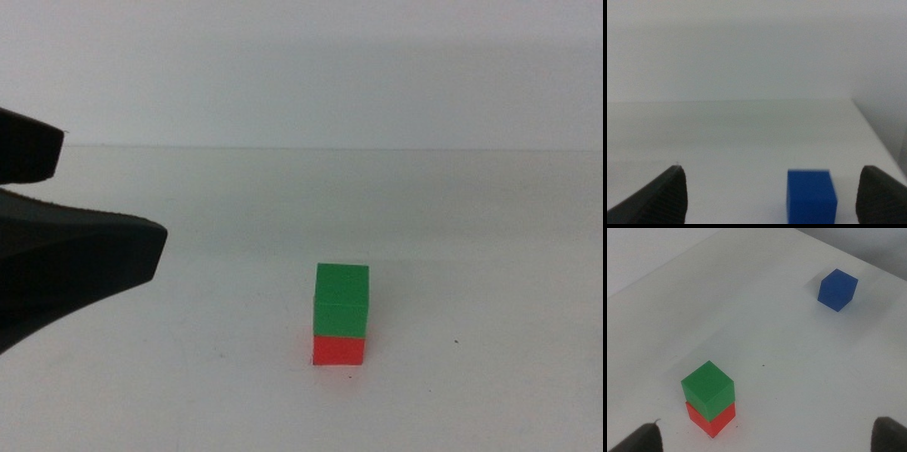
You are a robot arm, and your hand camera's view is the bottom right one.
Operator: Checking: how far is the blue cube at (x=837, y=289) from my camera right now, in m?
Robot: 0.626 metres
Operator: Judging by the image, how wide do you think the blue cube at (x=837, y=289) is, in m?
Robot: 0.066 metres
